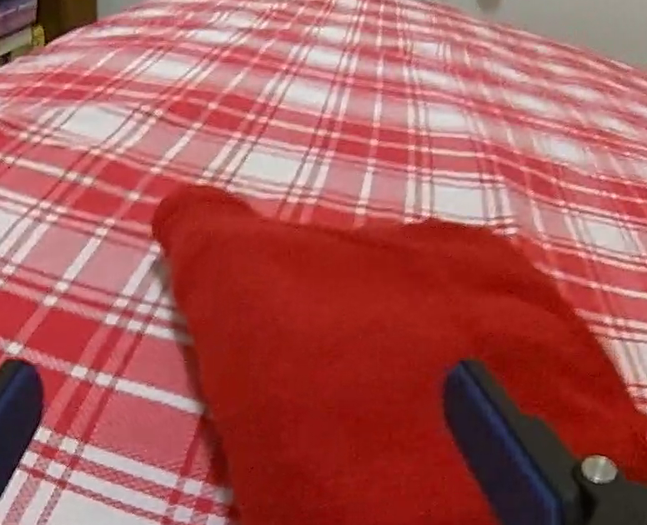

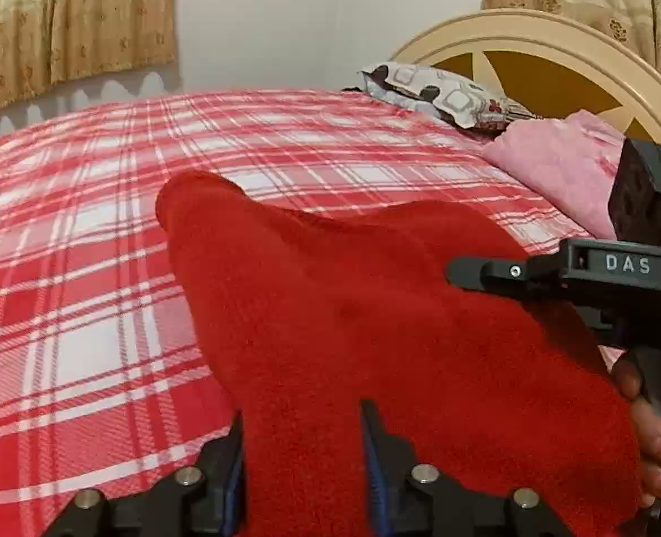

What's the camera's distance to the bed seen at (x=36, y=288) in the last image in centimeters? 18.4
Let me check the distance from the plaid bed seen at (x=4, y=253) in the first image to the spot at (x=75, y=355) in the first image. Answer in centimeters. 9.4
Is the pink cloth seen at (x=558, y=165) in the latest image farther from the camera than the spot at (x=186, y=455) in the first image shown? Yep
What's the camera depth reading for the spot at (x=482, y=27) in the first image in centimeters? 108.1
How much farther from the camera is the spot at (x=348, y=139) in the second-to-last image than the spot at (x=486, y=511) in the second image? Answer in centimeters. 41.1
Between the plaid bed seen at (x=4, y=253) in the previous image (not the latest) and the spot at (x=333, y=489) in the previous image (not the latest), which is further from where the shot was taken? plaid bed seen at (x=4, y=253) in the previous image (not the latest)
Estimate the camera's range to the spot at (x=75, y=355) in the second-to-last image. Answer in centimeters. 22.7
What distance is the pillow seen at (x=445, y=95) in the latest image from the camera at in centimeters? 84.7
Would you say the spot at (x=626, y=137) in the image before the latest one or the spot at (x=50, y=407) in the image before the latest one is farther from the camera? spot at (x=626, y=137) in the image before the latest one
